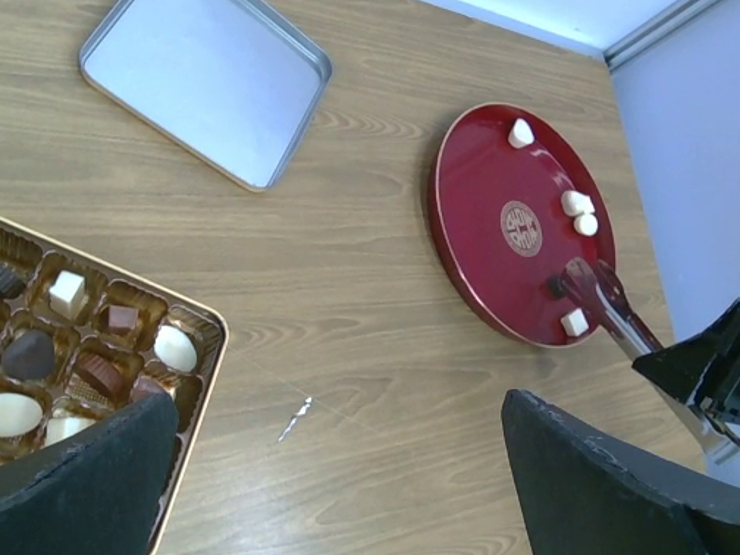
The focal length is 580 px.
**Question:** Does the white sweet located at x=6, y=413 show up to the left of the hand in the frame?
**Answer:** Yes.

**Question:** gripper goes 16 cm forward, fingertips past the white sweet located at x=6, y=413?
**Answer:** Yes.

